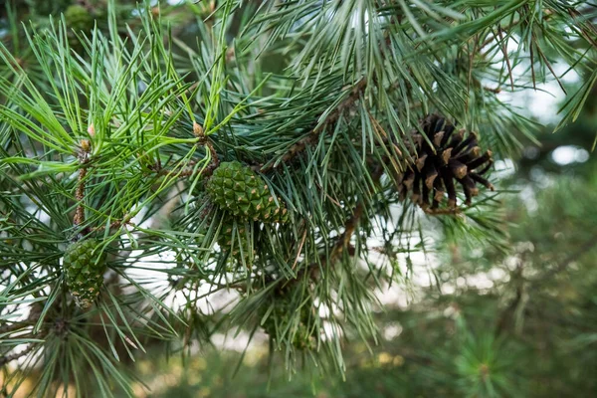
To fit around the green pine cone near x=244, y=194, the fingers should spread 24 mm.
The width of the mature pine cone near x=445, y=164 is 52 mm.
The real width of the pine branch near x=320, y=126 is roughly 7 mm.
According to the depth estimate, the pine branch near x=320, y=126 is 494 mm from the camera.
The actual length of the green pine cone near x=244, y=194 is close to 45 mm.
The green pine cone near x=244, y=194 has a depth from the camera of 448 mm.
